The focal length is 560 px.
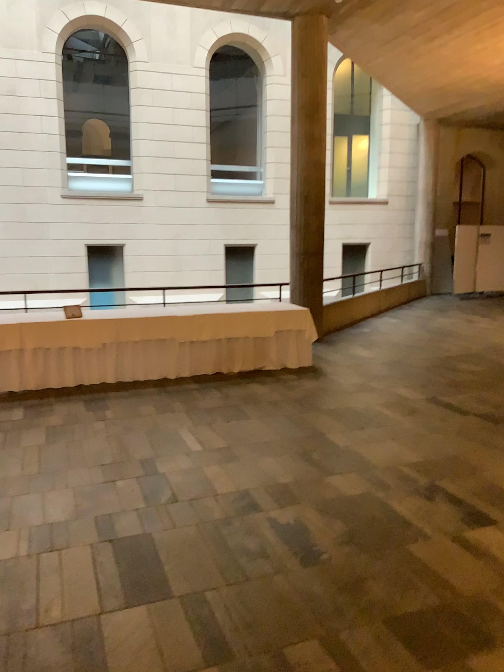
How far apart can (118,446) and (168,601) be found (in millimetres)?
1997

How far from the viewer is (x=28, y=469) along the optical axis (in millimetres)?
3854

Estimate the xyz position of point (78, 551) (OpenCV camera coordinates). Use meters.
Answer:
(-0.88, 1.13, 2.85)

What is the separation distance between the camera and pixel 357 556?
2.80 meters

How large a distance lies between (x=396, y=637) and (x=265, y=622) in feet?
1.73

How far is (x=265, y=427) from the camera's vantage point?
15.7 ft

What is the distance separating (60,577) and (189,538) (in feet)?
2.19

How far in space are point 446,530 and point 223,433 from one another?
206 centimetres

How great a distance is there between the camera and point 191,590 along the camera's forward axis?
252 cm

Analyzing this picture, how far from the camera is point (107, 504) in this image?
3363mm

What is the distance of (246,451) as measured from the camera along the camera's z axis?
4.23 m

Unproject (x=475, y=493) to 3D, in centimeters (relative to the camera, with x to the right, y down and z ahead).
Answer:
(141, 104, 352)

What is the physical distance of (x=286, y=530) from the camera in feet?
10.0

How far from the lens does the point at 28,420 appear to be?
4941mm

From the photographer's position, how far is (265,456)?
4.13m

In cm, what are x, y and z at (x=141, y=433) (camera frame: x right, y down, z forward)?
(-90, 86, 463)

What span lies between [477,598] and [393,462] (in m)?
1.57
